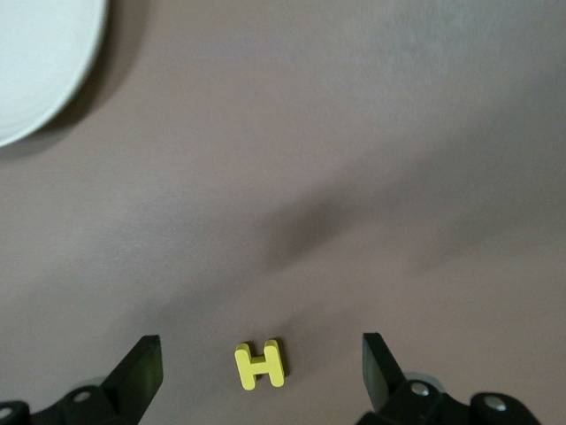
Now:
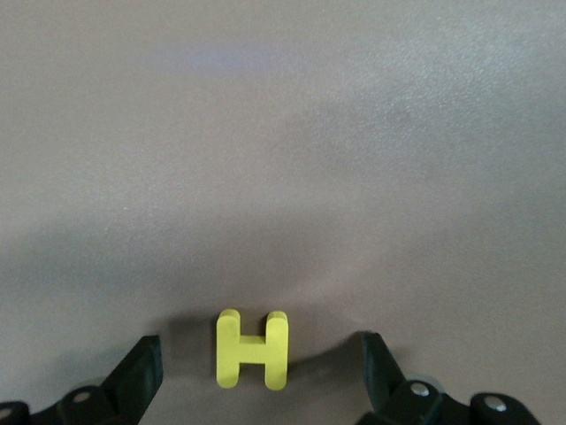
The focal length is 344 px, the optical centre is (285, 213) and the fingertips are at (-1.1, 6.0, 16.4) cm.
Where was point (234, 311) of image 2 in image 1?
[245, 344]
